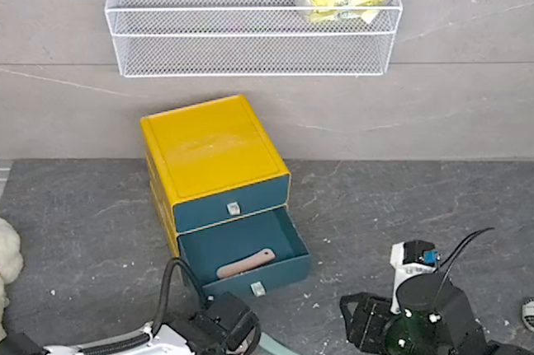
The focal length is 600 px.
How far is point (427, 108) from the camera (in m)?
1.17
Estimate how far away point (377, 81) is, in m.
1.11
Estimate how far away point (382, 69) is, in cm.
96.5
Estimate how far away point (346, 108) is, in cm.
117.9
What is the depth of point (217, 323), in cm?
74.1
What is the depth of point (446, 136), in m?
1.21
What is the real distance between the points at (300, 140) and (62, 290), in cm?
54.5
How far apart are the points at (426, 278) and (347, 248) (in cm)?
46.2
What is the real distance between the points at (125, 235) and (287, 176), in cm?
36.3
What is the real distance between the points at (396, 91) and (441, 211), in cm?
24.6
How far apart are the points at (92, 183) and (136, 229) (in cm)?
15.6
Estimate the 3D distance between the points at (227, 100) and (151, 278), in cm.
33.6
